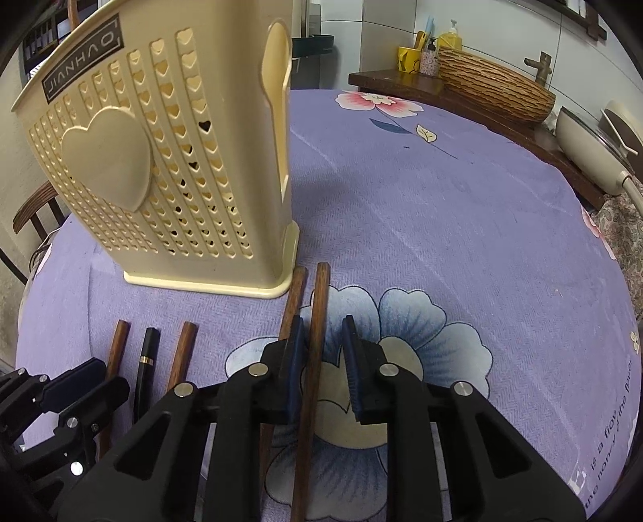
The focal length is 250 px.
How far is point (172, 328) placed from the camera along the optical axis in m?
0.12

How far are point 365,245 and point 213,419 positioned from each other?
13.5 cm

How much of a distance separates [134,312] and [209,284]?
6.3 cm

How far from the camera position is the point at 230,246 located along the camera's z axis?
108 mm

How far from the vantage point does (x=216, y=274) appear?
12.8 cm

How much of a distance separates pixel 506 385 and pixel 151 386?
204 mm

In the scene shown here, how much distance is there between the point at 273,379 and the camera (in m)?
0.08

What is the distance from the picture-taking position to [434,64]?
2.021ft

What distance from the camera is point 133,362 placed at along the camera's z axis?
4.29 inches

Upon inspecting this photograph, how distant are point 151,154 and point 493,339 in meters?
0.19

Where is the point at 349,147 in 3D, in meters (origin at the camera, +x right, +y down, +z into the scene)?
(0.031, -0.120, 0.246)

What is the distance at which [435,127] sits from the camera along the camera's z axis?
302mm

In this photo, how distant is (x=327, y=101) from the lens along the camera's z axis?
0.34 meters

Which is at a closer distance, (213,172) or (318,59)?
(213,172)

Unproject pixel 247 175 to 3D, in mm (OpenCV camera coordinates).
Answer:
(-24, -28, 76)

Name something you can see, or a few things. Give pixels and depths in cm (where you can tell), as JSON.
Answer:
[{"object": "pan", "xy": [586, 145]}, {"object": "purple floral cloth", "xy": [442, 200], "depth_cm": 19.5}, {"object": "ribbed basket", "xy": [494, 92], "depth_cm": 38.2}]

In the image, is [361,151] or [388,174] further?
[361,151]

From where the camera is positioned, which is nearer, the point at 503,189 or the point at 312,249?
the point at 312,249
